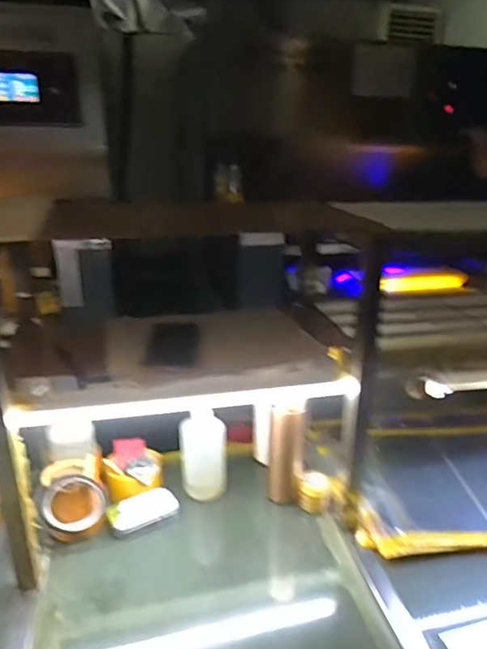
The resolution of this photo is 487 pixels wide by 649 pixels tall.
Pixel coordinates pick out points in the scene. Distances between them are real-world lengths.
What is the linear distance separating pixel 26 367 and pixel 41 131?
6.812 ft

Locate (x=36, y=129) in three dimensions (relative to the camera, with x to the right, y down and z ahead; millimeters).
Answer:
(-972, -915, 2517)

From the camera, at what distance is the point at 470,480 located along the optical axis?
3.387ft

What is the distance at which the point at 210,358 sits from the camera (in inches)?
31.38

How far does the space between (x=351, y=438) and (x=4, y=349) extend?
56.2 cm

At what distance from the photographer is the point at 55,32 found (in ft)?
7.530

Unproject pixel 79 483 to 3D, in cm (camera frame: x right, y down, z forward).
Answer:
(-26.5, 25.7, 85.2)

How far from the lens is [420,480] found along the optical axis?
40.32 inches

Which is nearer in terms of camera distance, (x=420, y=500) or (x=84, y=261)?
(x=420, y=500)

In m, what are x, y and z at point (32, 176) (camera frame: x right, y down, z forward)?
(-1.047, -0.733, 2.654)

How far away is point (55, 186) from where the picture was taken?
2.676 metres

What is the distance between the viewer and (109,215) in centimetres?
224.1

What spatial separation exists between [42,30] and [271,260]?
141.2 centimetres

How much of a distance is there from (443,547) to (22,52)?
8.108 ft

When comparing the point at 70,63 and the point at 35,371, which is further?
the point at 70,63

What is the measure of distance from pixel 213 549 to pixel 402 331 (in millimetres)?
585

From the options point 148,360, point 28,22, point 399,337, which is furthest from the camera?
point 28,22

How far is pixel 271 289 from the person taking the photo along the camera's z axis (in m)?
2.035

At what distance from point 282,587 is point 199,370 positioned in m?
0.527

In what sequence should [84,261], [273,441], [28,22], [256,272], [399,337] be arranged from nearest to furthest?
1. [273,441]
2. [399,337]
3. [84,261]
4. [256,272]
5. [28,22]

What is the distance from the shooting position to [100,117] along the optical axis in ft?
8.307

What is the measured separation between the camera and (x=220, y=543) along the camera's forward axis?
40.77 inches

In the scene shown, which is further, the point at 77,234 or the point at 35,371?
the point at 77,234
